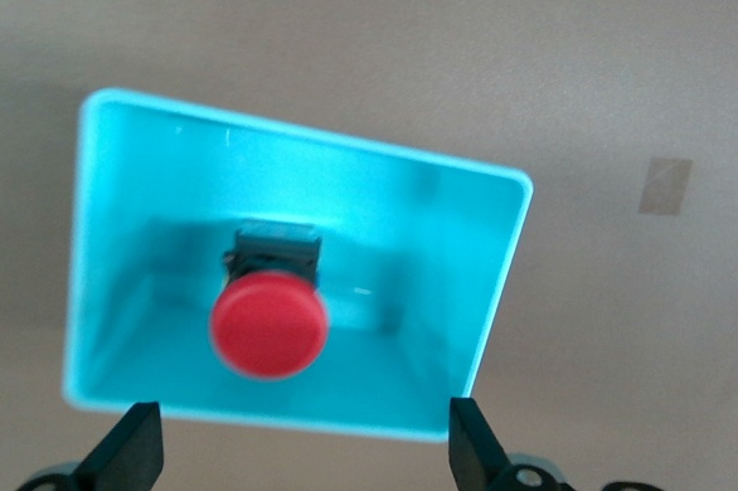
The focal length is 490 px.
end effector tip to the red cap seen at [268, 324] distance: 3.3 centimetres
